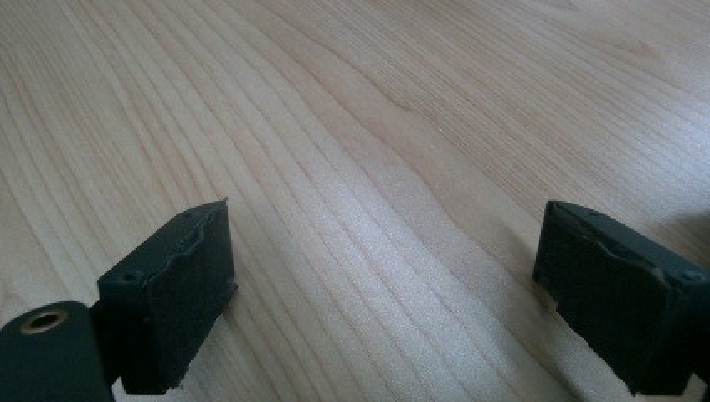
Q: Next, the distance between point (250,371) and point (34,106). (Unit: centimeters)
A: 12.3 cm
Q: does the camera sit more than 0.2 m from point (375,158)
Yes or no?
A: No
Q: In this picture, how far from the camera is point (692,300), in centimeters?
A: 5.6 cm
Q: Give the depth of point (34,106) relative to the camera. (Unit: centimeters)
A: 12.9 cm
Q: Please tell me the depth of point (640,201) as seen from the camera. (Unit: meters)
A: 0.110 m
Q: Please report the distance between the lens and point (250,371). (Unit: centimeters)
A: 8.9 cm
